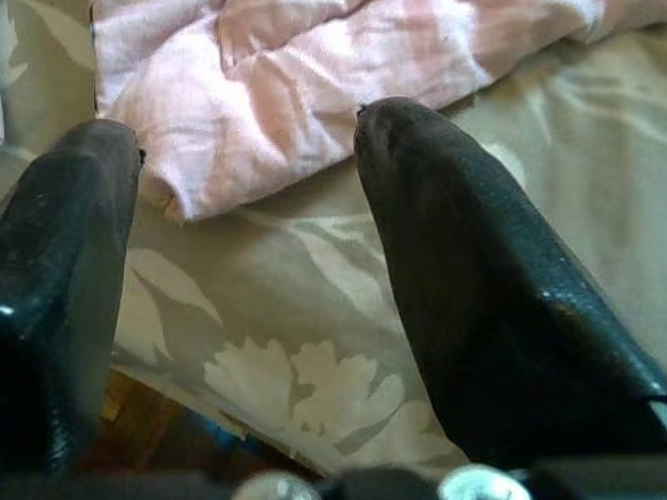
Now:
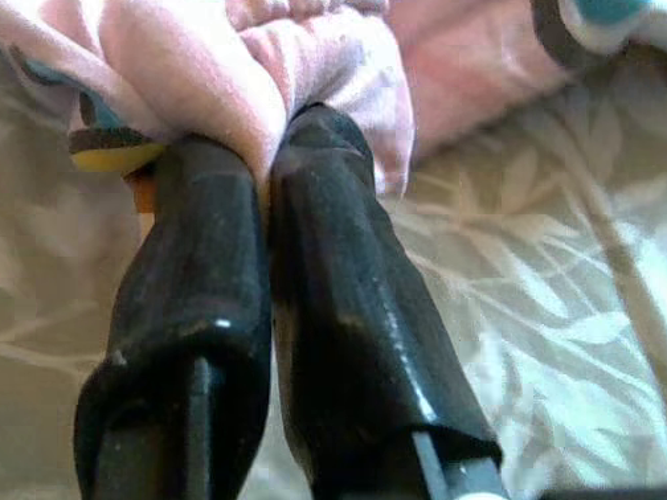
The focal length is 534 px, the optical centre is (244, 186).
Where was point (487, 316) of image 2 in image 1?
out of view
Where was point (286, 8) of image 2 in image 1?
moved
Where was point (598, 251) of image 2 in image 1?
out of view
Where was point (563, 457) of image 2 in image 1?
out of view
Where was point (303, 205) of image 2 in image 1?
on the gripper
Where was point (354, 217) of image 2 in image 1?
on the gripper
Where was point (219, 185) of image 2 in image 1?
on the gripper
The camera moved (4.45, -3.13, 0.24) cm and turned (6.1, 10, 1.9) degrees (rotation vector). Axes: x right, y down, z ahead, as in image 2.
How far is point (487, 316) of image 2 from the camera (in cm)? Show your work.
Same point in image 1: out of view, so can't triangulate
Depth ≈ 19.3 cm
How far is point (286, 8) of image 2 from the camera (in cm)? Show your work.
Same point in image 1: it moved, so can't triangulate
Depth ≈ 9.1 cm
